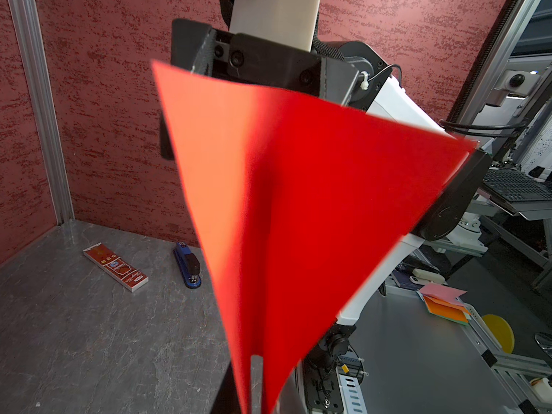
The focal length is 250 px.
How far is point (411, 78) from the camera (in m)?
0.573
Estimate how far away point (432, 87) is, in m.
0.580
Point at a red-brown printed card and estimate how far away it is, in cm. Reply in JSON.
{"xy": [116, 267], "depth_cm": 63.6}
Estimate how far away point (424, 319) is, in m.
0.714
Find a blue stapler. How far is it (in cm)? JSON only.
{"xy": [188, 265], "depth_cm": 64.7}
